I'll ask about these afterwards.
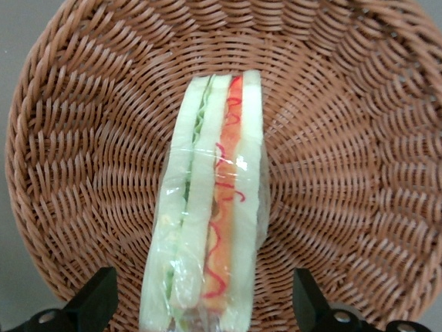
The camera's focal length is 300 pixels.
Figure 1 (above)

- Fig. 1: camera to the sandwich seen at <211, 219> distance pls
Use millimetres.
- 141 mm
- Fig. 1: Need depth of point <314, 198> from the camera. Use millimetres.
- 222 mm
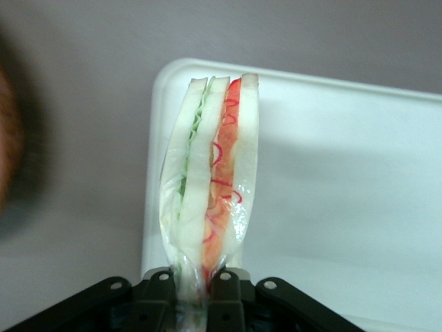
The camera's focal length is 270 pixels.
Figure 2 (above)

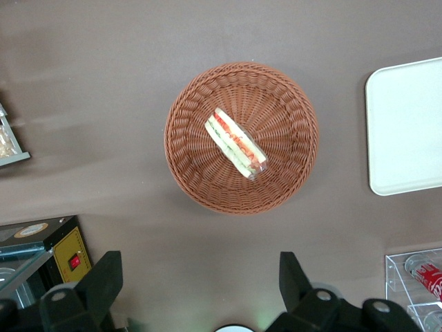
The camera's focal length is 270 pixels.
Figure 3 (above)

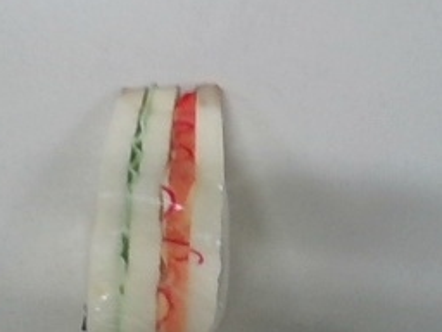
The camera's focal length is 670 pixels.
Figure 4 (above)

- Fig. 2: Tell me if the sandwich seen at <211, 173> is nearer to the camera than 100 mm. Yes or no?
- no
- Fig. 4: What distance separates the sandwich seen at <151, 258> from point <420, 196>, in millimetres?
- 137 mm
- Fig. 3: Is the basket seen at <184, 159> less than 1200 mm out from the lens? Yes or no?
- yes
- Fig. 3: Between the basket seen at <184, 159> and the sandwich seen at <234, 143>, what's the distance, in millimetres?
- 127 mm
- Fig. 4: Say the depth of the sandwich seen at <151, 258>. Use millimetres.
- 260 mm
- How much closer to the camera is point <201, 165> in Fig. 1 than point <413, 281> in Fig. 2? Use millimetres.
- 134 mm
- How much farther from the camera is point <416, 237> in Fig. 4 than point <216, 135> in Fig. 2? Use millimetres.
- 171 mm
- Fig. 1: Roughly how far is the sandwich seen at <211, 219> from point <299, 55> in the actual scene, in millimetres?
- 132 mm
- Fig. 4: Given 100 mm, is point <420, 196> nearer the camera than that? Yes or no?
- no
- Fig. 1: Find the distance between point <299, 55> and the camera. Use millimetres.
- 204 mm
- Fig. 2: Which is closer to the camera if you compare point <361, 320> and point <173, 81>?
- point <173, 81>
